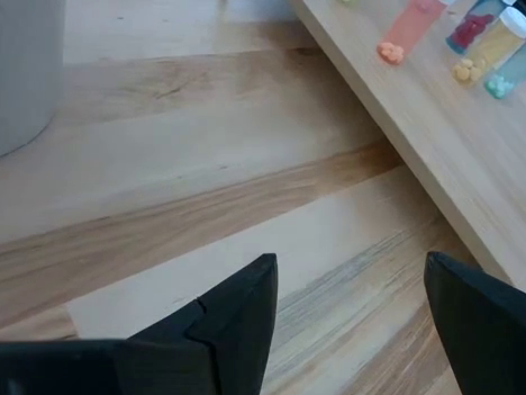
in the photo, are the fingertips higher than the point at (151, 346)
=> Yes.
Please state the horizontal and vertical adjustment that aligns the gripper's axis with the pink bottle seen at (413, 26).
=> Right 5.7 centimeters; up 8.8 centimeters.
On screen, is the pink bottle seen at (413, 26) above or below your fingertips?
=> Above.
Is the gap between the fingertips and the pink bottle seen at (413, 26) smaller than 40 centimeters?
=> Yes.
